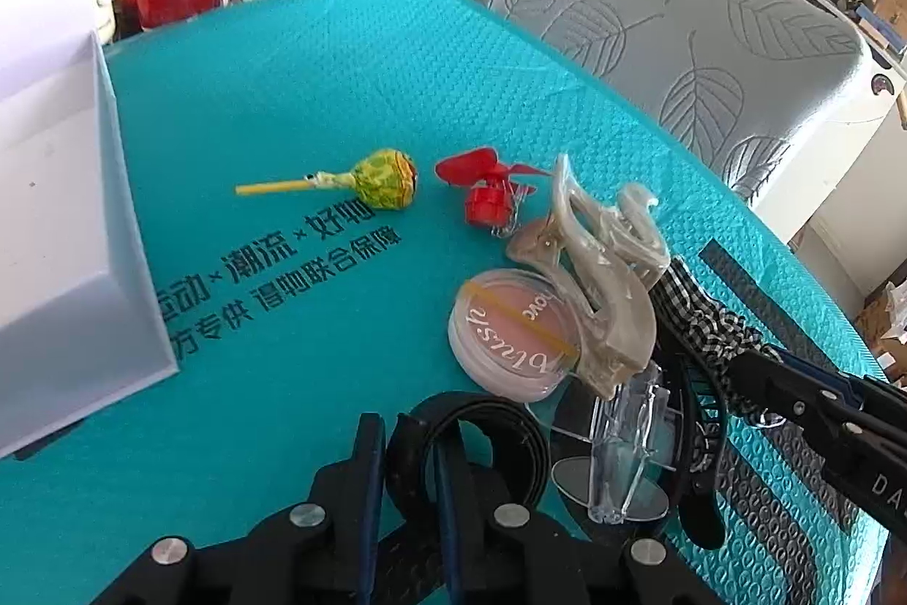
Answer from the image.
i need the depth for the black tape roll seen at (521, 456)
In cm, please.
12 cm
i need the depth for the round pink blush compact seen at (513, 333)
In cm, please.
15 cm
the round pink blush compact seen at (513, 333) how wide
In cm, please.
5 cm
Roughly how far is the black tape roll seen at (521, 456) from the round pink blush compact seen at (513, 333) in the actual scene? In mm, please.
49 mm
